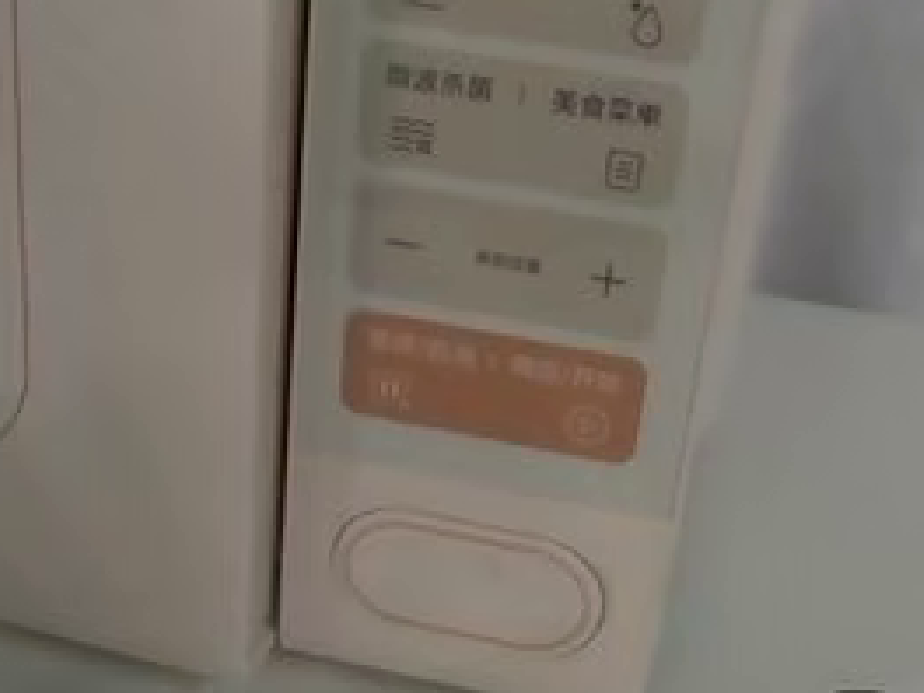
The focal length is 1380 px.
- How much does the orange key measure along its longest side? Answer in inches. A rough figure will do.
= 2
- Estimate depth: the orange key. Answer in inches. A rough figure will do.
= 10
